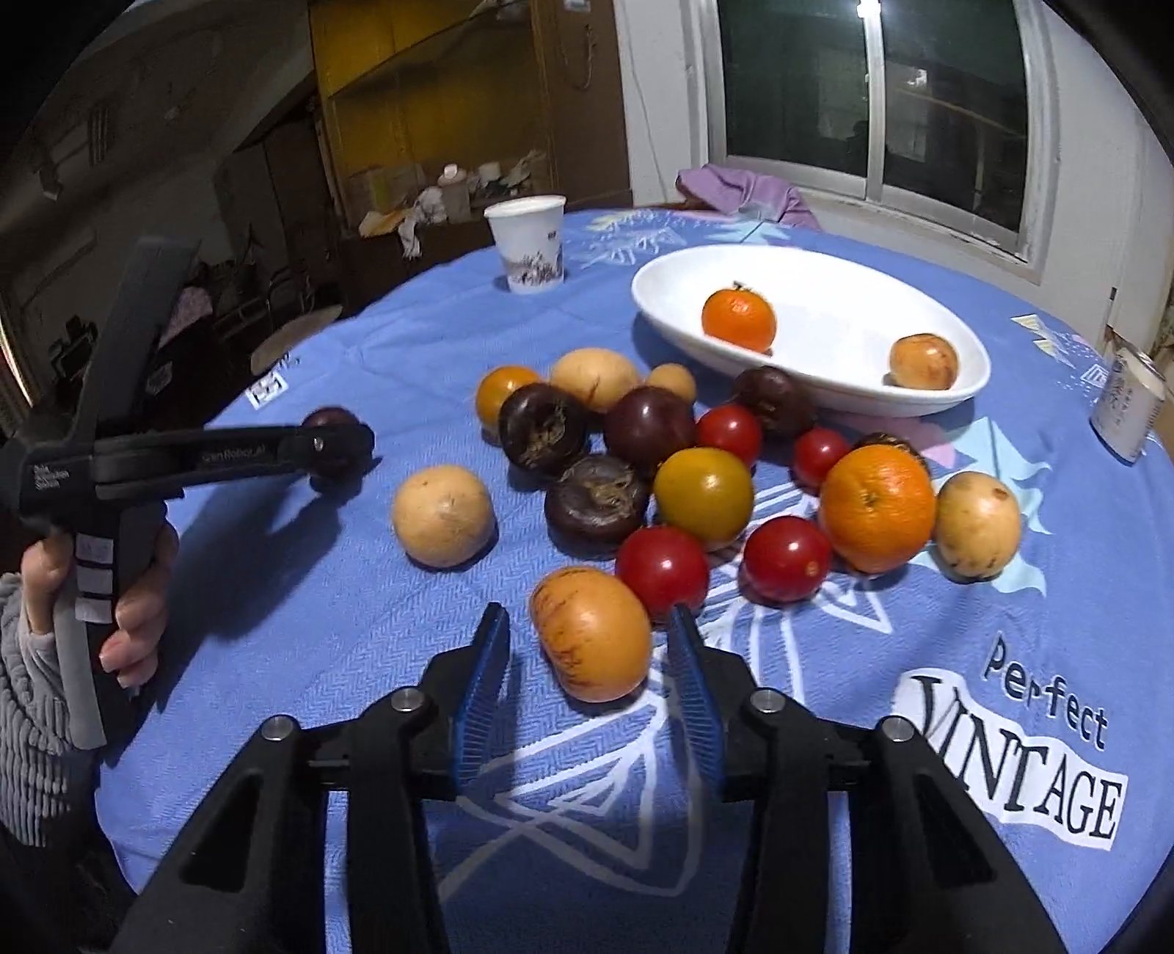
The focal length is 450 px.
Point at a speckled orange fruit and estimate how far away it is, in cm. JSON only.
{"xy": [591, 632], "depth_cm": 11.3}
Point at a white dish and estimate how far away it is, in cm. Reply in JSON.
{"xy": [844, 382], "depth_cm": 17.3}
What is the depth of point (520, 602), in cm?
15.9
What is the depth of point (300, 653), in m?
0.147
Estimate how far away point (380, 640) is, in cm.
15.0
